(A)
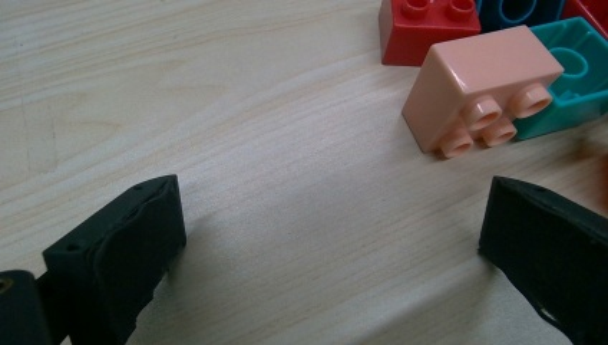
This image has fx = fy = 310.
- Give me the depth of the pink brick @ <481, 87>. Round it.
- 3 inches.
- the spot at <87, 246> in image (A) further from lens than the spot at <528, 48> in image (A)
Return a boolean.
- False
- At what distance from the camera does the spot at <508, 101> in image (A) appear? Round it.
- 4 inches.
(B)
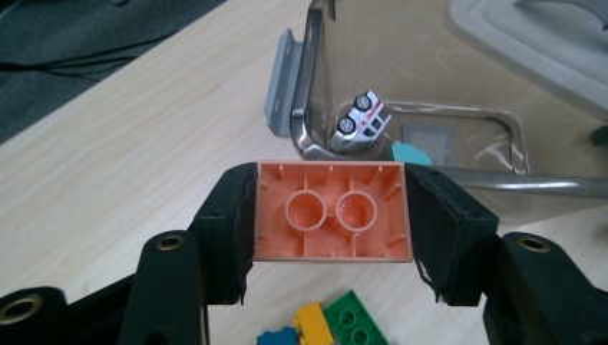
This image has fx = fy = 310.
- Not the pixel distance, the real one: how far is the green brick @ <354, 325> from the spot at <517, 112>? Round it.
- 11 inches.
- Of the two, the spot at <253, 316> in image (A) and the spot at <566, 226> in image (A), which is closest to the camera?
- The spot at <566, 226> in image (A).
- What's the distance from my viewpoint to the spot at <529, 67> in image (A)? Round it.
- 3 inches.
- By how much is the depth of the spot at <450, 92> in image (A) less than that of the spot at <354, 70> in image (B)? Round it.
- 11 inches.
